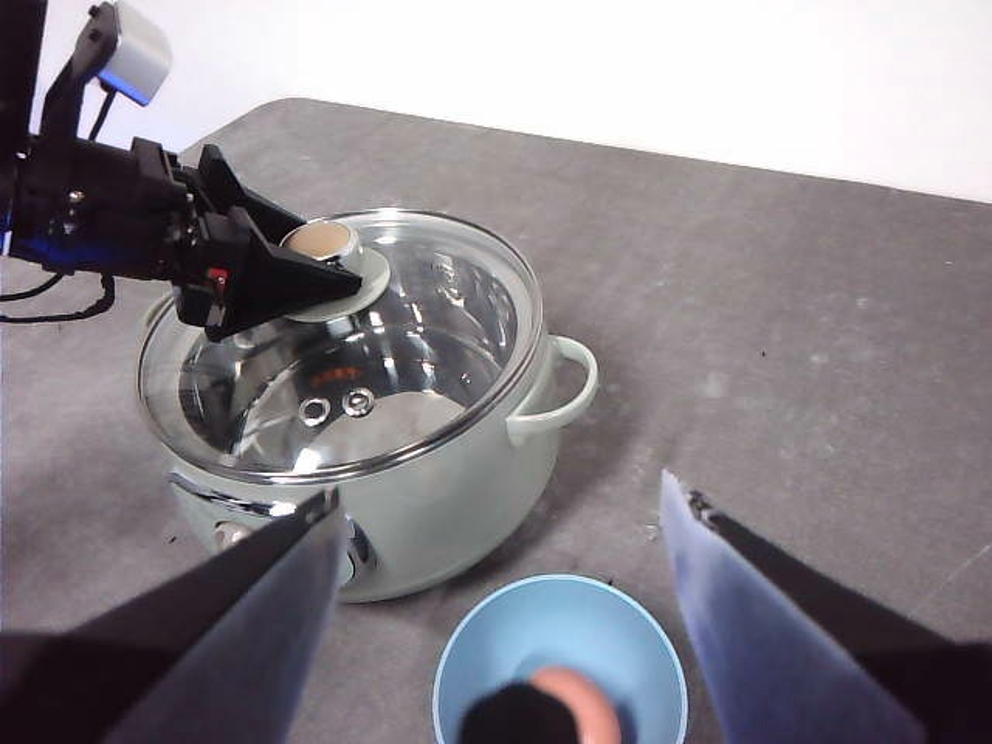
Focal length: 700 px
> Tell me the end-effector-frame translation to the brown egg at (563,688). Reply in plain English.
Travel 28 mm right, 202 mm down and 153 mm forward.
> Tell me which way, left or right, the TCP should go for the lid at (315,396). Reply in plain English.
Left, as far as I can tell.
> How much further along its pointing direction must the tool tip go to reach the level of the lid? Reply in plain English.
Roughly 356 mm.
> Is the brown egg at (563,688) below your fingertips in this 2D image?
Yes.
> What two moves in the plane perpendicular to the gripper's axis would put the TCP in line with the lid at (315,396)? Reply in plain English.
The alignment correction needed for the lid at (315,396) in the tool frame is 141 mm left and 131 mm down.
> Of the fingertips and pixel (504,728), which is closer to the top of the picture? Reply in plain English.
The fingertips are closer to the top edge than pixel (504,728).
